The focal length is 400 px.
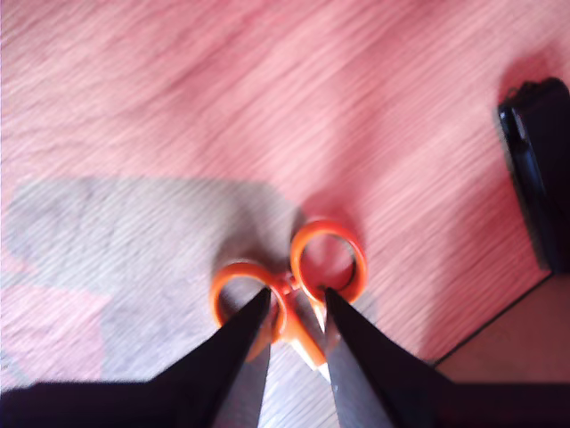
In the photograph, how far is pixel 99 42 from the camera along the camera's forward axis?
109mm

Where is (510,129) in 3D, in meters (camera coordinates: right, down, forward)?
(0.071, -0.027, 0.132)

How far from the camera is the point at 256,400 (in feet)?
0.349

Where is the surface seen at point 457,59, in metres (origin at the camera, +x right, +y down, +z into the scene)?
(0.052, -0.048, 0.127)

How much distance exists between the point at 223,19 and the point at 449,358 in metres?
0.145

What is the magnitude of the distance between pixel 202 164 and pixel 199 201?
0.012 meters

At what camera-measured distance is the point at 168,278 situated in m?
0.133

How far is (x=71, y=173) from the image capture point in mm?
118

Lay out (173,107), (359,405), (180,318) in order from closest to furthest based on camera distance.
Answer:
(359,405)
(173,107)
(180,318)

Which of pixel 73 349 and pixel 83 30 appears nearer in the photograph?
pixel 83 30

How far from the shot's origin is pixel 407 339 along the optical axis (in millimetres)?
159

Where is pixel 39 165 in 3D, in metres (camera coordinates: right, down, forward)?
(-0.071, -0.014, 0.116)

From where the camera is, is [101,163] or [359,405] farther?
[101,163]

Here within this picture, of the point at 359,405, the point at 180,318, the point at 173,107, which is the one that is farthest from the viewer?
the point at 180,318

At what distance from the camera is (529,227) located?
0.152 meters

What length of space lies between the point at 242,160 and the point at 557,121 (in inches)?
3.90

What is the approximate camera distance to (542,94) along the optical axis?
125 millimetres

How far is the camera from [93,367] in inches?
5.47

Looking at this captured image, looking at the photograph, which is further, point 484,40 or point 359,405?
point 484,40

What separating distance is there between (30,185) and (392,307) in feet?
0.414

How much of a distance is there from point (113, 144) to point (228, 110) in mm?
34

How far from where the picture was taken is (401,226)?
14.2 cm

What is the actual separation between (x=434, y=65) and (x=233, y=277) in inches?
3.68
